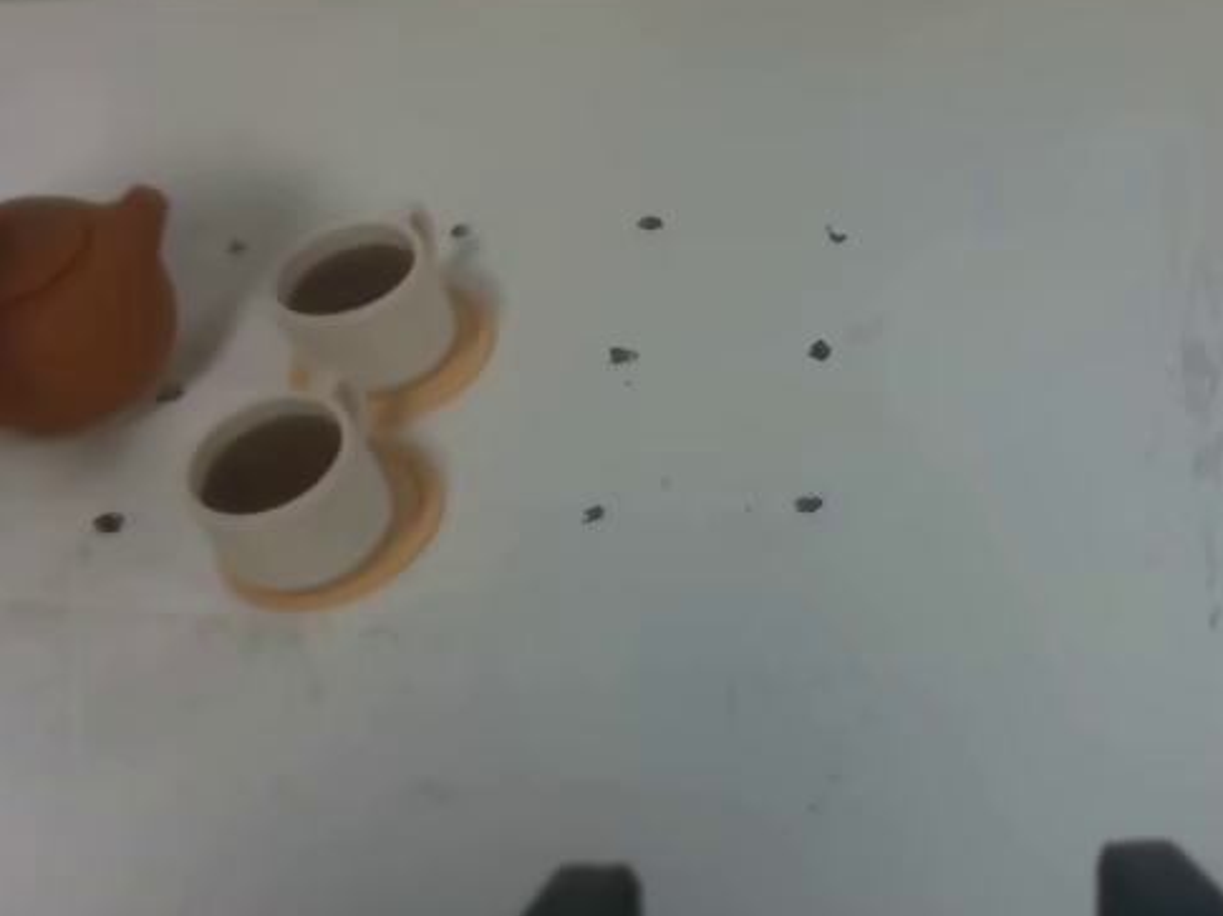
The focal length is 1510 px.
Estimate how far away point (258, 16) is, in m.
0.737
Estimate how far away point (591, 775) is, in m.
0.426
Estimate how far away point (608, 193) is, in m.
0.603
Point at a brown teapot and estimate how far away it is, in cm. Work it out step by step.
Location: (81, 281)
Opposite edges: (85, 203), (85, 425)
Apparent size = 425 - 203 = 222 px
Actual size ≈ 7.3 cm
Distance from the camera = focal length · actual size / apparent size = 1510 · 7.3 / 222 = 49.7 cm
